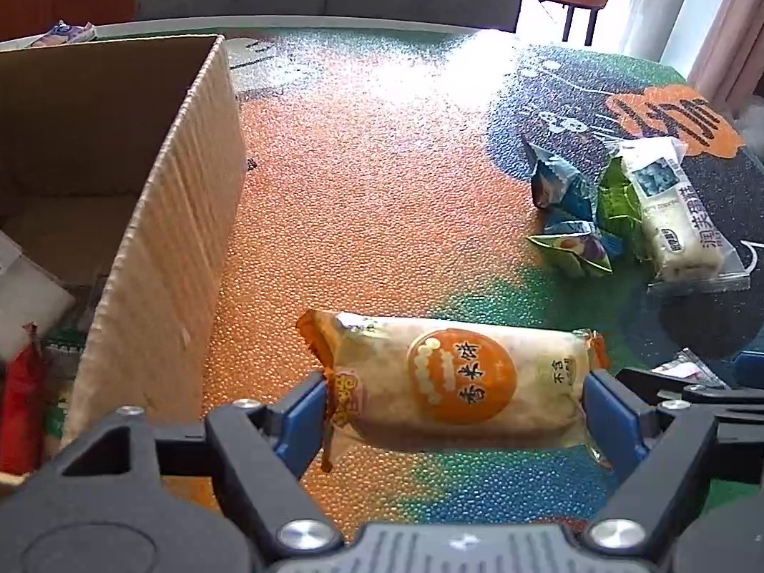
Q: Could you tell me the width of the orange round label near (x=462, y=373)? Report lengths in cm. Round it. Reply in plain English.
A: 3 cm, roughly.
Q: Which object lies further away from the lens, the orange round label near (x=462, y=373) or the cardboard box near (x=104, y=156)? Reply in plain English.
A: The cardboard box is deeper.
